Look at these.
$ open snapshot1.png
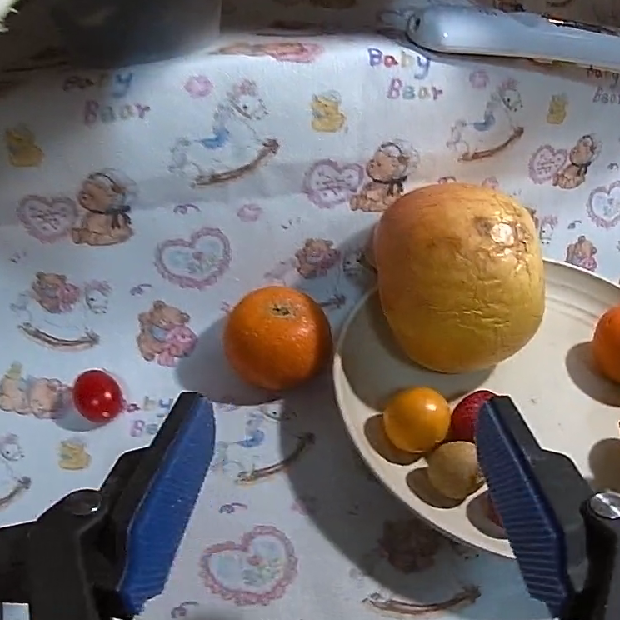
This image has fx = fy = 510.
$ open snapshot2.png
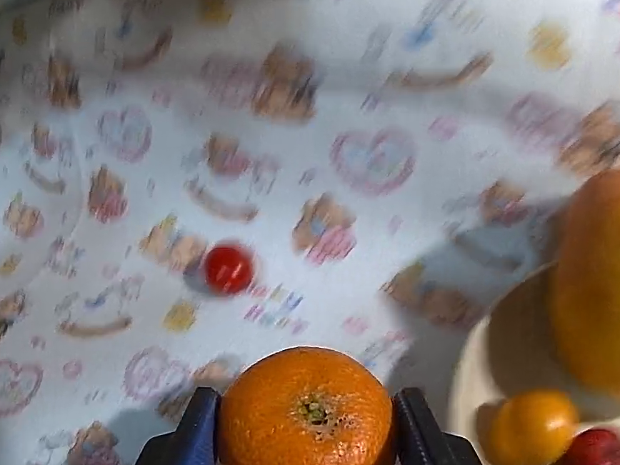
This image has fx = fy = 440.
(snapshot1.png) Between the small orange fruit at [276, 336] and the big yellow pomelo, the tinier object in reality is the small orange fruit.
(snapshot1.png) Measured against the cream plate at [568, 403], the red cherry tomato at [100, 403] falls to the left in the image.
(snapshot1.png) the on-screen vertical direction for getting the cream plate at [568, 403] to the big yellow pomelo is up
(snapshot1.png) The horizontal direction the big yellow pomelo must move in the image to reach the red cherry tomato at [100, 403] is left.
